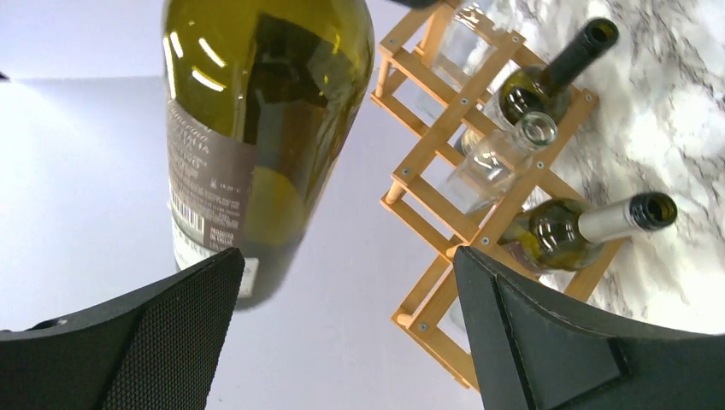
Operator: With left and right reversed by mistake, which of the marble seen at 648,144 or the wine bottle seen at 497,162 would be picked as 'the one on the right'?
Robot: the wine bottle
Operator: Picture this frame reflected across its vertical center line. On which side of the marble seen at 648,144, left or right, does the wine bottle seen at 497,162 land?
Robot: right
